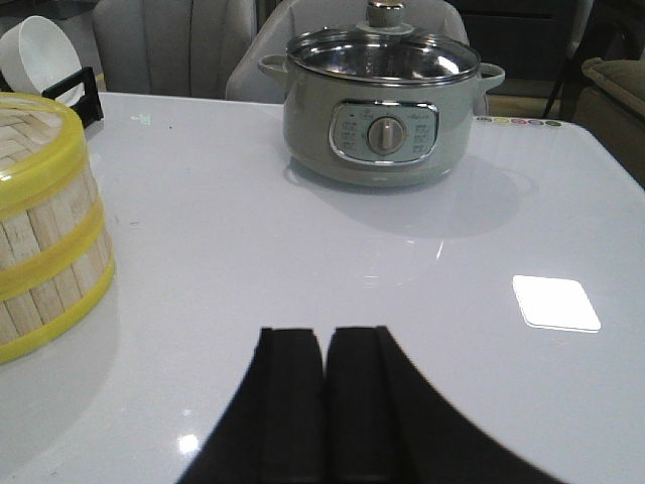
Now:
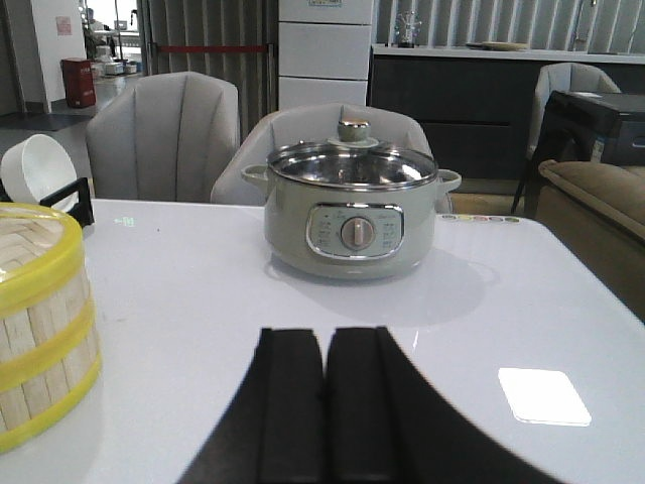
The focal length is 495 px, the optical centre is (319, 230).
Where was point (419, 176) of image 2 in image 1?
[458, 71]
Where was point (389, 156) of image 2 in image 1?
[424, 47]
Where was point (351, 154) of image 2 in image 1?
[381, 44]
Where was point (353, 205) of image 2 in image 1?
[382, 102]
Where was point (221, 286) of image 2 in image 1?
[237, 190]
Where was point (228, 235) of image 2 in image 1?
[244, 135]
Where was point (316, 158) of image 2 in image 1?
[342, 49]
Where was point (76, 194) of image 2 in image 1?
[81, 85]
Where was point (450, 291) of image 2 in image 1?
[483, 201]
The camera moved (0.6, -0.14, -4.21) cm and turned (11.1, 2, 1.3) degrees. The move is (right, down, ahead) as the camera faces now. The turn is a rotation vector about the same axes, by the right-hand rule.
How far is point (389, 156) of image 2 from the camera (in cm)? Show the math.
Match in image 1: (424, 47)
Lens distortion: small
Corrected for the turn = (424, 47) rotated by (-11.1, -2, -1.3) degrees = (398, 149)
Shift in x = 398 − 389 = 9 px, too small to triangulate
Depth ≈ 68.7 cm
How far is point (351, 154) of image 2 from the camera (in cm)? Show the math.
Match in image 1: (381, 44)
Lens distortion: small
Corrected for the turn = (381, 44) rotated by (-11.1, -2, -1.3) degrees = (358, 147)
Shift in x = 358 − 351 = 7 px, too small to triangulate
Depth ≈ 67.3 cm
